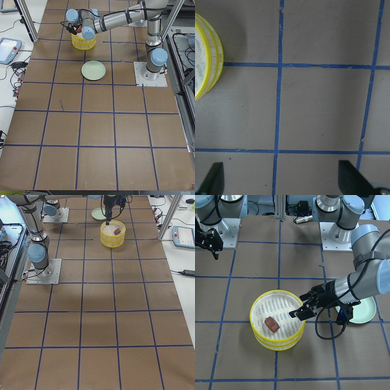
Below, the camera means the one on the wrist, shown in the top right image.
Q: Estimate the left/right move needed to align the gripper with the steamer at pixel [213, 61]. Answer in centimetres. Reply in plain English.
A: With respect to the gripper tips, the lateral displacement of the steamer at pixel [213, 61] is 11.8 centimetres left.
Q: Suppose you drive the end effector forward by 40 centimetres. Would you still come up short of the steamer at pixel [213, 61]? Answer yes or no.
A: No
